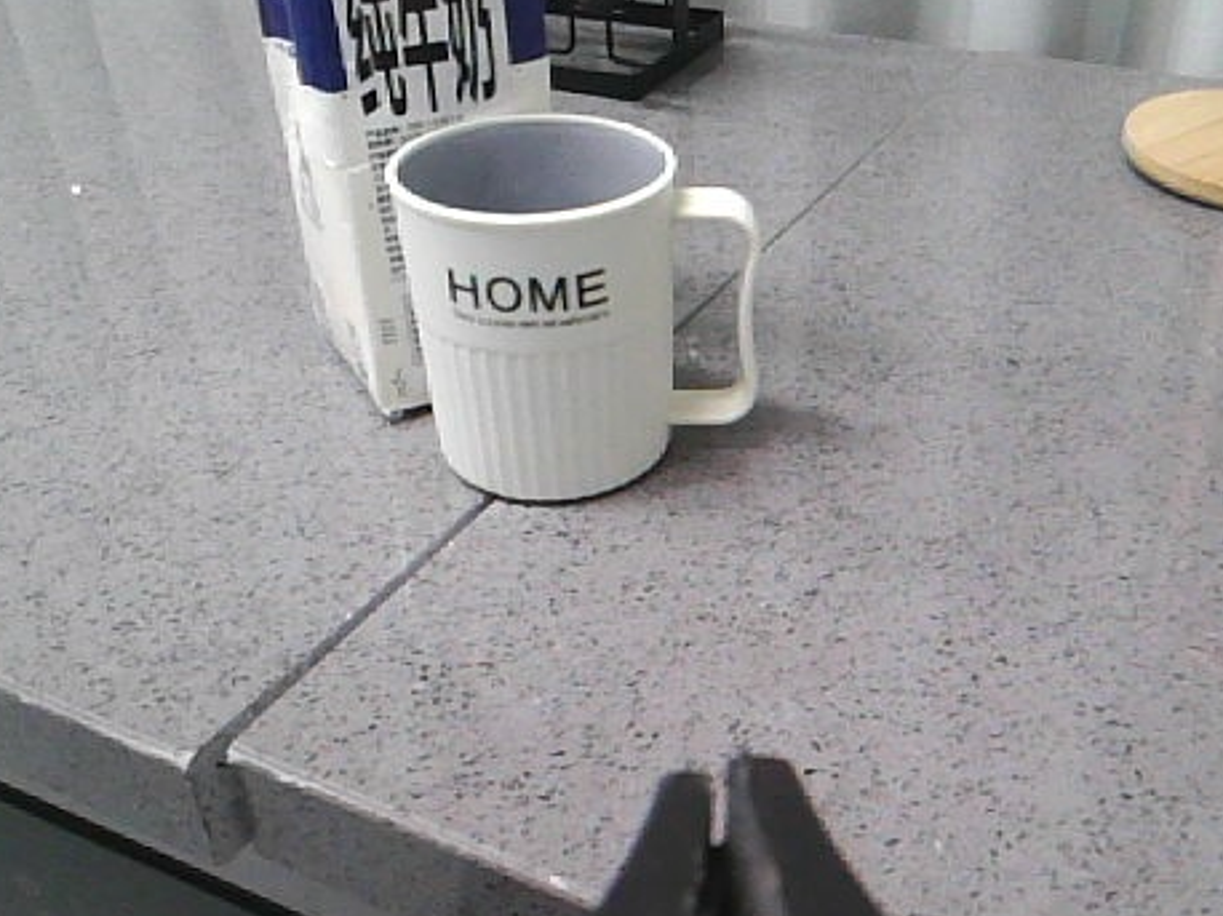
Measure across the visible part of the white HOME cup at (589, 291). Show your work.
Real size ≈ 11.4 cm
Endpoints: (554, 115), (628, 481)
Apparent size = √((628 − 554)² + (481 − 115)²) = 373 px
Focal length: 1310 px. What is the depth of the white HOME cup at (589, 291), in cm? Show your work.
Depth = focal length × real size / apparent size = 1310 × 11.4 / 373 = 40.0 cm
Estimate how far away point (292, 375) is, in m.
0.470
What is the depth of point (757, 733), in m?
0.328
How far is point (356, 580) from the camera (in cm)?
37.7
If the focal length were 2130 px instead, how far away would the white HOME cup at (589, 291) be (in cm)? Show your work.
Depth = focal length × real size / apparent size = 2130 × 11.4 / 373 = 65.1 cm
